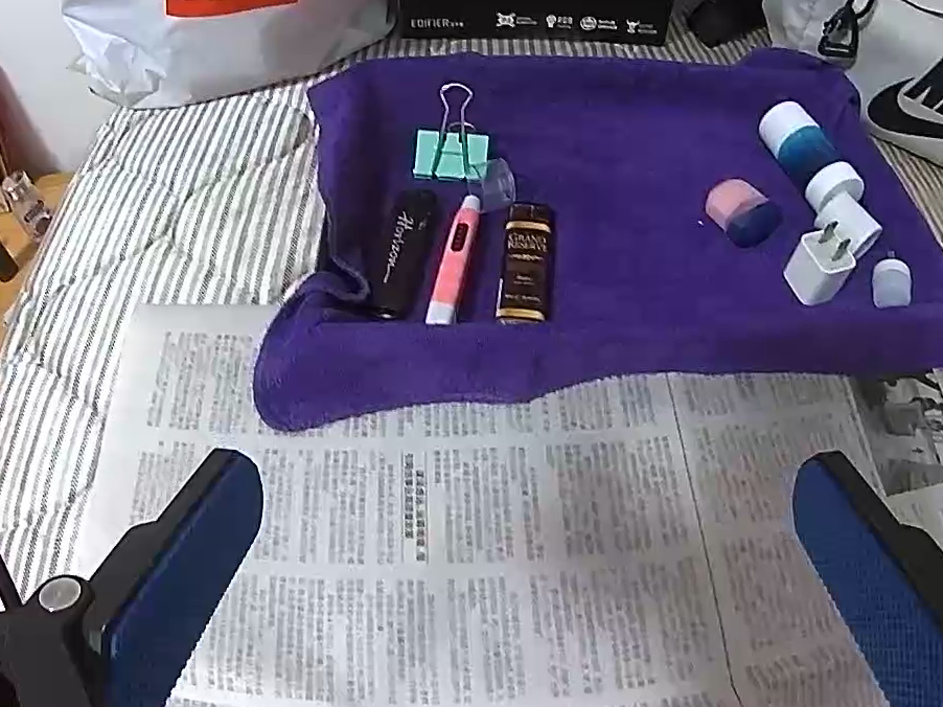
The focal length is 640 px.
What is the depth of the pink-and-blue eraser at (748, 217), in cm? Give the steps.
Real size ≈ 4.2 cm
Edge pixels: (715, 185), (768, 237)
Apparent size = √((768 - 715)² + (237 - 185)²) = 74 px
Distance = focal length × real size / apparent size = 640 × 4.2 / 74 = 36.3 cm
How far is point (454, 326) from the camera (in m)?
0.268
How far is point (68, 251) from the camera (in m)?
0.322
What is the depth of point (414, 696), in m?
0.199
